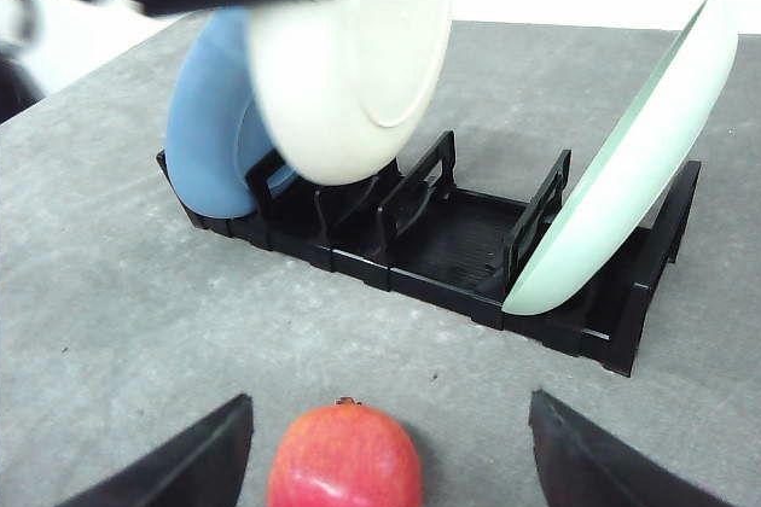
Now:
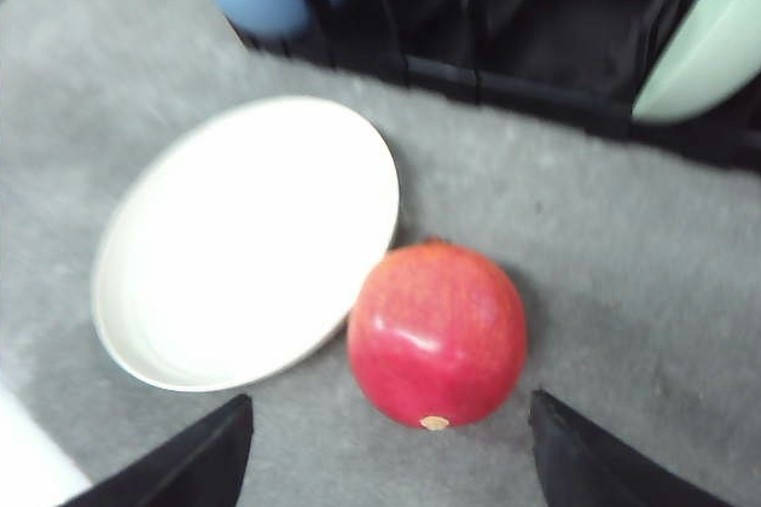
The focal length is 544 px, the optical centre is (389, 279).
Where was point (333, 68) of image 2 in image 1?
[269, 247]
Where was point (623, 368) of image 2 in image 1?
out of view
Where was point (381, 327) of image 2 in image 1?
[298, 475]
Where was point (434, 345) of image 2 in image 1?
[343, 493]
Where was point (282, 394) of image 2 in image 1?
out of view
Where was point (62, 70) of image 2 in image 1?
[6, 222]
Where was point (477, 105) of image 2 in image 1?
[388, 290]
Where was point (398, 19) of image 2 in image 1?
[327, 220]
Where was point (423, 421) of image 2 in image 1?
out of view
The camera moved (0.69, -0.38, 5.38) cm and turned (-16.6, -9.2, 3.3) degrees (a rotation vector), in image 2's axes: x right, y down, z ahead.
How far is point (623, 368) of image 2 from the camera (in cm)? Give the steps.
Same point in image 1: out of view, so can't triangulate
Depth ≈ 24.3 cm
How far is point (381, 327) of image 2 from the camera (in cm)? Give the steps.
Same point in image 1: (298, 475)
Lens distortion: small
With the camera's turn undone = (298, 475) rotated by (16.6, 9.2, -3.3) degrees = (396, 310)
Parallax in y = 310 − 327 = -17 px
Pixels from centre = 310 − 279 = 31 px
Depth = (focal length × move down − pixels from centre × move ahead) / parallax = (544 × (-0.38) − 31 × 5.38) / (-17) = (-206.72 − 166.78) / (-17) = -373.5 / (-17) = 22.0 cm
